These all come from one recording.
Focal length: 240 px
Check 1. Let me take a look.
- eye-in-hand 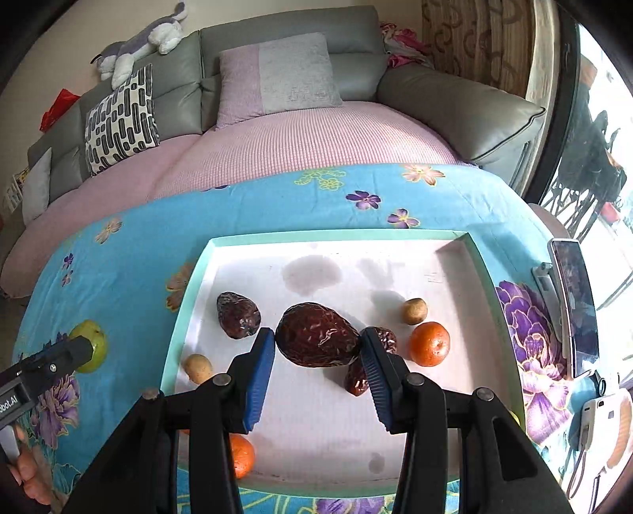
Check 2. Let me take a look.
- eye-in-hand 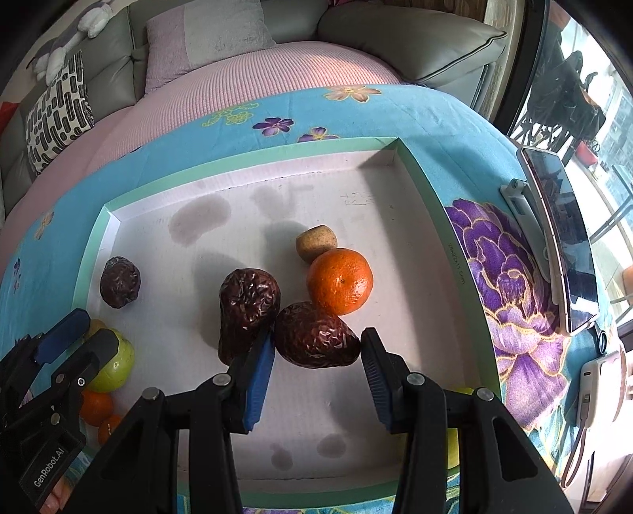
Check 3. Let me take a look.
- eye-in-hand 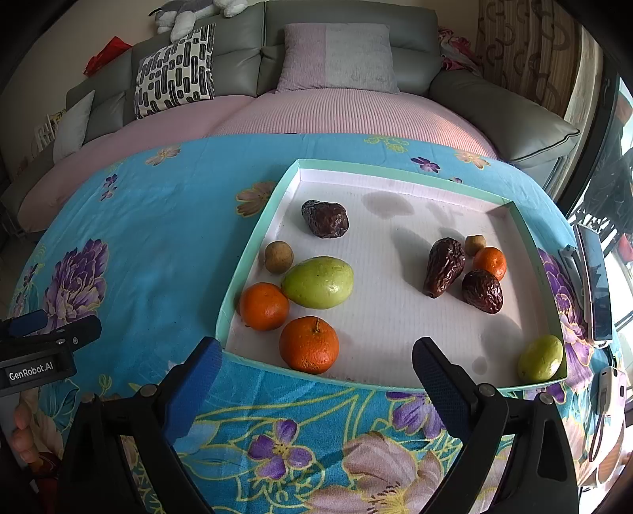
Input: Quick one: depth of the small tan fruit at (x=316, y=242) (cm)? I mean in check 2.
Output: 14.0 centimeters.
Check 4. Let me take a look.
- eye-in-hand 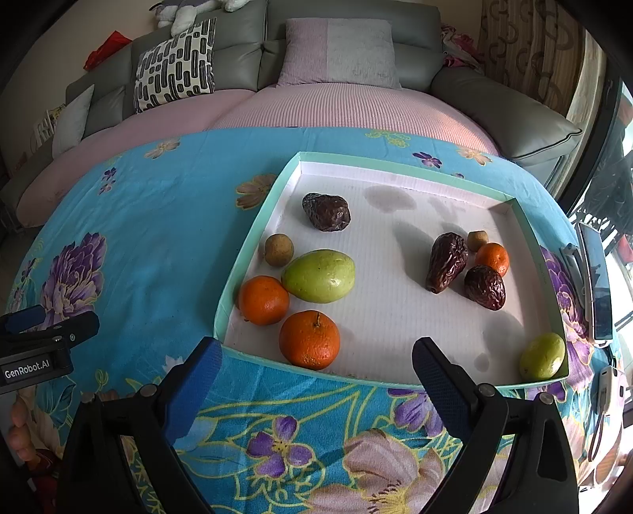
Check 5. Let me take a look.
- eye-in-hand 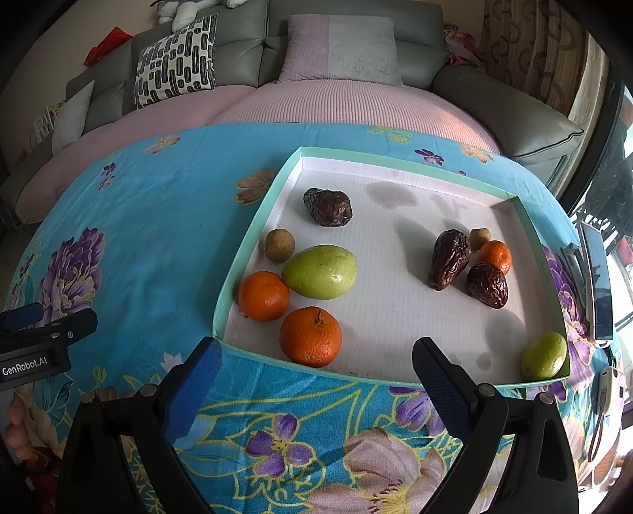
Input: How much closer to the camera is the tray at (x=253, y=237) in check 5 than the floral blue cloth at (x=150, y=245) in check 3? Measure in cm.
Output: 4.6 centimeters.
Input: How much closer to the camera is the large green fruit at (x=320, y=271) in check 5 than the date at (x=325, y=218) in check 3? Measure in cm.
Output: 4.6 centimeters.
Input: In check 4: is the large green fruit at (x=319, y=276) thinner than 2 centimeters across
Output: No.
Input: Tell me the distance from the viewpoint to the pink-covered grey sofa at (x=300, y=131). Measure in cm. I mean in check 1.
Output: 49.3 centimeters.
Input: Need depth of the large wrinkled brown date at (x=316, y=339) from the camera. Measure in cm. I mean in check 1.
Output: 10.6 centimeters.
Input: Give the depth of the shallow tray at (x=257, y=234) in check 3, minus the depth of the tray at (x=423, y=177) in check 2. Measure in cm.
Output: 5.2 centimeters.
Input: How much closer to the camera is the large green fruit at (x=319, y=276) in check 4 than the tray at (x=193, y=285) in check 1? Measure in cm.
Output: 6.0 centimeters.
